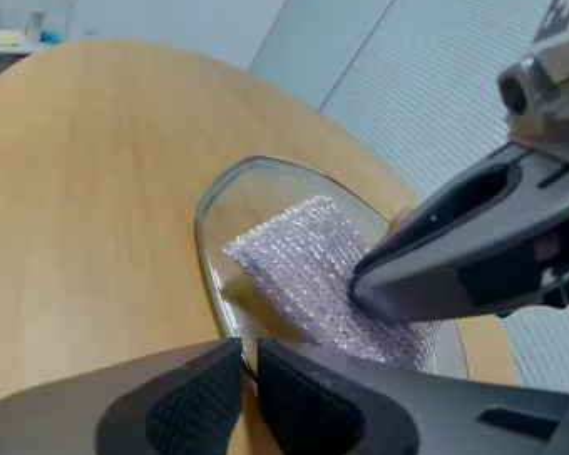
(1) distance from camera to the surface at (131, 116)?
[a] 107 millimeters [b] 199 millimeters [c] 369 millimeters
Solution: b
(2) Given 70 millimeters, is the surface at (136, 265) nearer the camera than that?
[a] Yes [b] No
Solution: b
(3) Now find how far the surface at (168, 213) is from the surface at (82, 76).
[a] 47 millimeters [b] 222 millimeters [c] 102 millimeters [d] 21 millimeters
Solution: b
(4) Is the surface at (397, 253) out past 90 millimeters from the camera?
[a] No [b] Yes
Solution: b
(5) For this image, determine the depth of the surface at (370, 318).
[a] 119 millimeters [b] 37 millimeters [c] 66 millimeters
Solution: a
